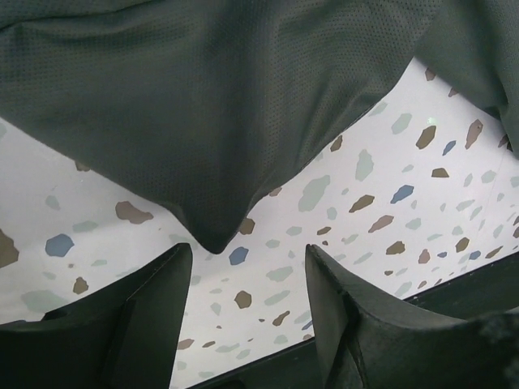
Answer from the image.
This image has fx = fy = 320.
Operator: How far is it from the fingertips to the grey fabric near x=199, y=103? Use mm.
Robot: 68 mm.
